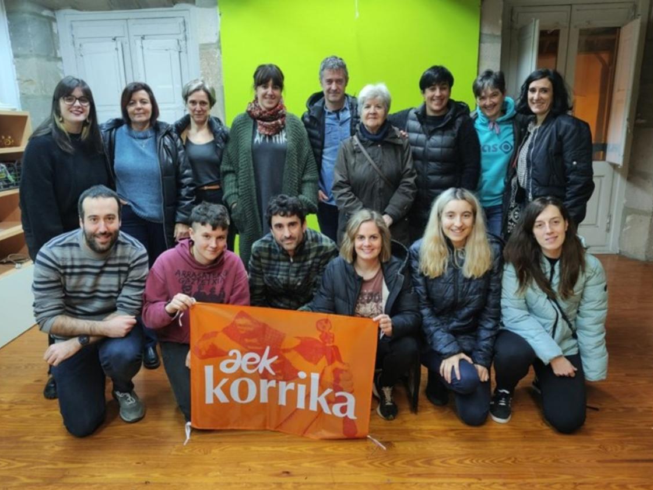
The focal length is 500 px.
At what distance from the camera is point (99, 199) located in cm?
219

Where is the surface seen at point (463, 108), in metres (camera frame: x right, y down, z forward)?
(0.78, -0.78, 2.83)

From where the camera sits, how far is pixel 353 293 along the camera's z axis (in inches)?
90.9

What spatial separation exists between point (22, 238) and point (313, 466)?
10.4 ft

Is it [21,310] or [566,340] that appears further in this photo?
[21,310]

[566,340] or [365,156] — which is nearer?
[566,340]

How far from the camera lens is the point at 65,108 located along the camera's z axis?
242 centimetres

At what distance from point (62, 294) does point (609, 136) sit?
4.82 meters

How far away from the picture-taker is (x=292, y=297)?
255 centimetres

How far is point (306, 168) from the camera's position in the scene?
2.92 meters

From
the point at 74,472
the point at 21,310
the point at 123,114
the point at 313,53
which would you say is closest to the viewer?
the point at 74,472

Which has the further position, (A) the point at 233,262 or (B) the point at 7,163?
(B) the point at 7,163

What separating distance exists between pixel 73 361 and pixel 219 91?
2864 mm

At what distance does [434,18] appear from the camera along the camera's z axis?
4084mm

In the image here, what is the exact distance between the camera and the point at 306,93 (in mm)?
4263

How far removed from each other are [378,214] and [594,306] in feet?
3.60

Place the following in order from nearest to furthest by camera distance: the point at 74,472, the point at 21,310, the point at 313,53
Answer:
the point at 74,472 < the point at 21,310 < the point at 313,53

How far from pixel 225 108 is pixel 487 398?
3223mm

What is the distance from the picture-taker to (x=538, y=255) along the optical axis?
2.31 meters

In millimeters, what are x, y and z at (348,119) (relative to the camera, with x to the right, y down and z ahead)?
(133, -759, 3003)

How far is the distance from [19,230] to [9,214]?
38 centimetres

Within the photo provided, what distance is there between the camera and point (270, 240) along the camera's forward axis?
2461 millimetres

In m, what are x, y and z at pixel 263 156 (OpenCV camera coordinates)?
(-0.36, -0.50, 2.82)
